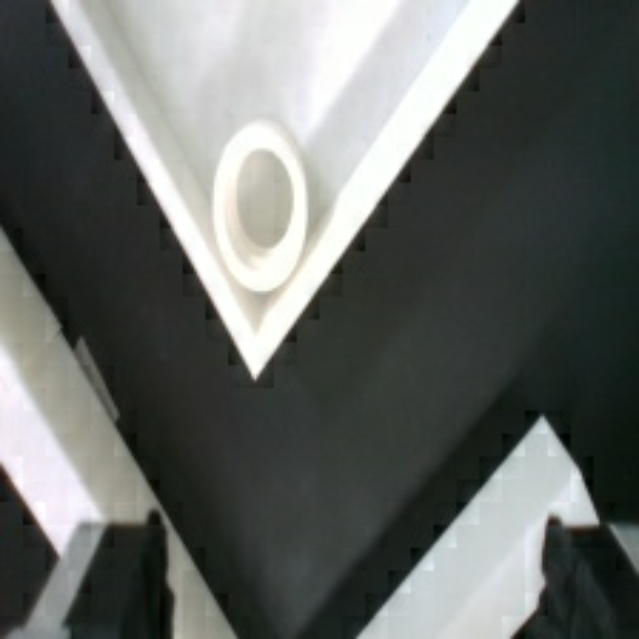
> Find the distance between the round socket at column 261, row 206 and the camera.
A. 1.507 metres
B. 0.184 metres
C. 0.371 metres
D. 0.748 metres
B
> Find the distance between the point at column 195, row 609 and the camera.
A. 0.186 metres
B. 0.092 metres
A
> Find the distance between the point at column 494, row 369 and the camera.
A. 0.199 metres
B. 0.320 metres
A
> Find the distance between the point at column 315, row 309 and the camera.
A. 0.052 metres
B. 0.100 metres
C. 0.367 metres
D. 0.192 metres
D
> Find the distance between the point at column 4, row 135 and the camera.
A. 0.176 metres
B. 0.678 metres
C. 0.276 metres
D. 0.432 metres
A
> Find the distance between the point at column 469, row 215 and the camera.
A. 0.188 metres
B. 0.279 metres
A
